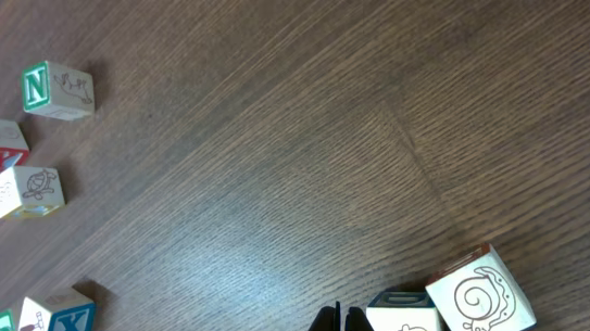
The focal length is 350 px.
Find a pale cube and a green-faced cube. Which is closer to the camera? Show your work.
Pale cube: at (477, 294), depth ~ 13.5 cm
Green-faced cube: at (57, 86), depth ~ 23.7 cm
Comparison: 13.5 < 23.7
Answer: pale cube
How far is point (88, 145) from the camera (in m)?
0.26
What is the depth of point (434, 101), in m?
0.17
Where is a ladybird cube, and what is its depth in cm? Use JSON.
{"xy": [30, 193], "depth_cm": 25.1}
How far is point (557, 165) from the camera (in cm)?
15.2
